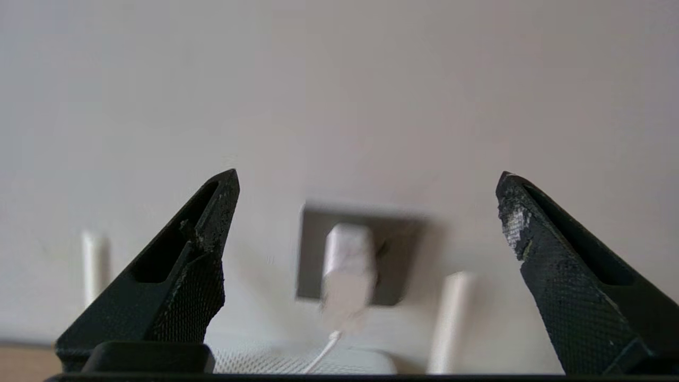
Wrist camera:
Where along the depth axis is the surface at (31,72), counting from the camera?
19.7 cm

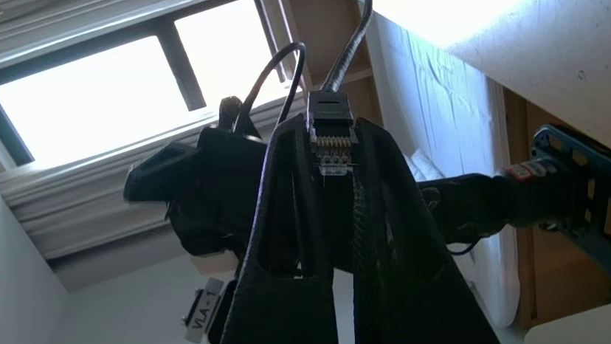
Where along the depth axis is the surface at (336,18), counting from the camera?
253.7 cm

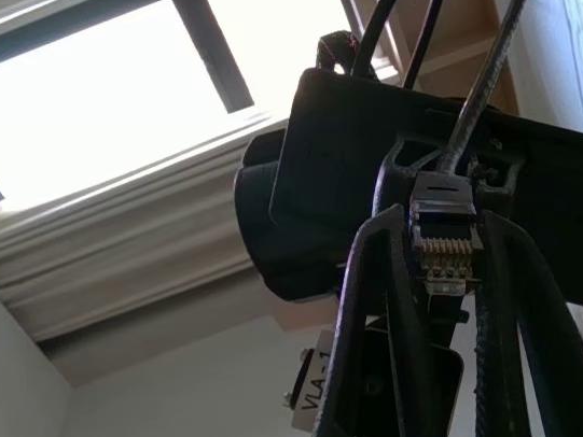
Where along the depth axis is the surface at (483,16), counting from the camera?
251.7 cm

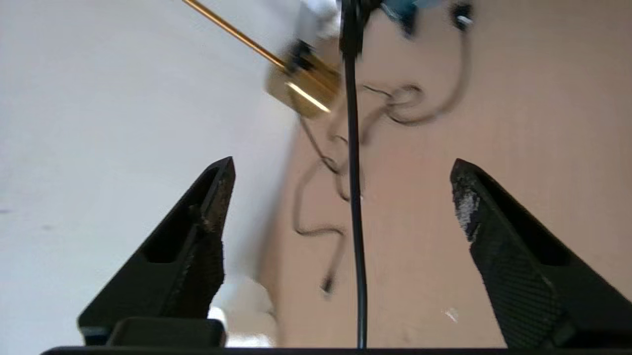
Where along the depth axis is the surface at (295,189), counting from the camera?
61.5 cm

